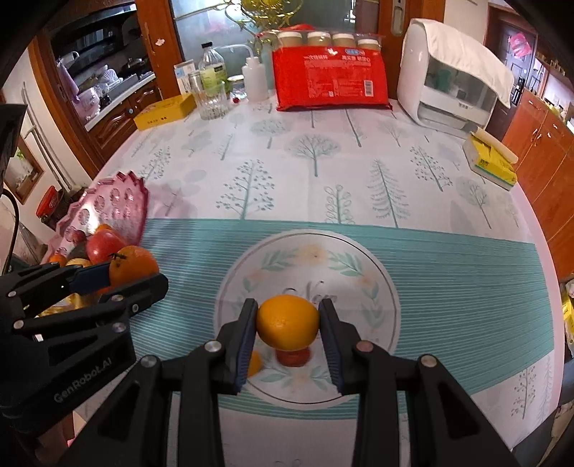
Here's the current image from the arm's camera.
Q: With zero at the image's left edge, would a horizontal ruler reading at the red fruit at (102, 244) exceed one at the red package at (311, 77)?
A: no
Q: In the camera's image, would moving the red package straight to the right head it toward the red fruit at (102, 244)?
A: no
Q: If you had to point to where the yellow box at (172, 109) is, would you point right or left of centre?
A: left
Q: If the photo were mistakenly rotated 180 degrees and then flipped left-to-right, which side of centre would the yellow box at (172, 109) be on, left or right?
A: left
